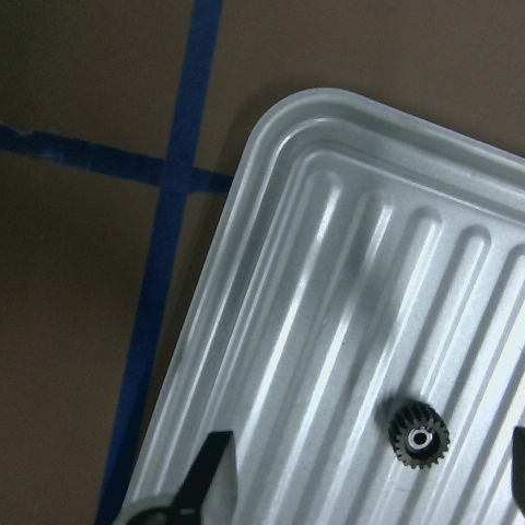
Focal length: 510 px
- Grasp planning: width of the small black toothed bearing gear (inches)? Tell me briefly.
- Roughly 0.8 inches.
